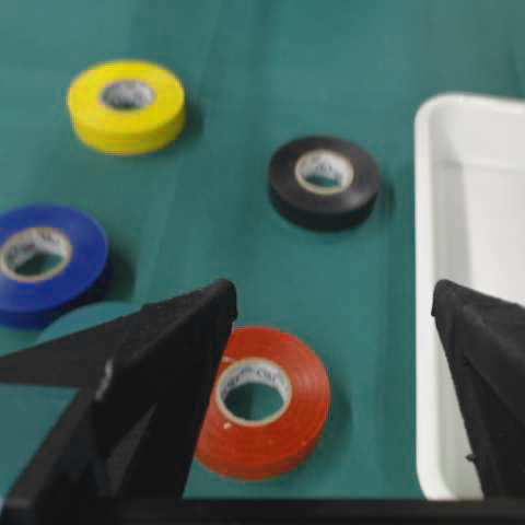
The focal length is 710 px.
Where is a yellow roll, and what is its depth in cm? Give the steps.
Location: (125, 103)
Endpoints: (69, 107), (184, 107)
Size in the image = 184 - 69 = 115 px
Actual size ~ 7.2 cm
Depth = focal length * actual size / size in the image = 710 * 7.2 / 115 = 44.5 cm
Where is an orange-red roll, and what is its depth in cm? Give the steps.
Location: (236, 447)
Endpoints: (248, 479), (289, 334)
Size in the image = sqrt((289 - 248)**2 + (479 - 334)**2) = 151 px
Actual size ~ 7.5 cm
Depth = focal length * actual size / size in the image = 710 * 7.5 / 151 = 35.3 cm
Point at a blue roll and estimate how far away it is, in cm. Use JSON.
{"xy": [63, 232], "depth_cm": 39.5}
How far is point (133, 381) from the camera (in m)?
0.10
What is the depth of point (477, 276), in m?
0.43
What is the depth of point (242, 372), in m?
0.36
